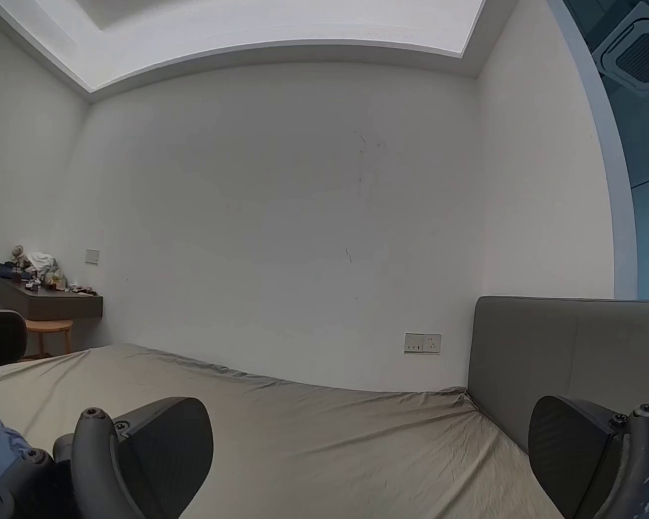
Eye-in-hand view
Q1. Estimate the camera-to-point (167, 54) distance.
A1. Roughly 1.60 meters.

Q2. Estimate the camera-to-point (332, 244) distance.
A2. Roughly 1.38 meters.

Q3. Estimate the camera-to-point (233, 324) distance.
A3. Roughly 1.40 meters.

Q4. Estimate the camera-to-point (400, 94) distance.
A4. Roughly 1.43 meters.

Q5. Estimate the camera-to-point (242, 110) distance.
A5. Roughly 1.54 meters.

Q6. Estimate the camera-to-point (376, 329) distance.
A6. Roughly 1.30 meters.

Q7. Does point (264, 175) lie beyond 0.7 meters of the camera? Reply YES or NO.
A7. YES

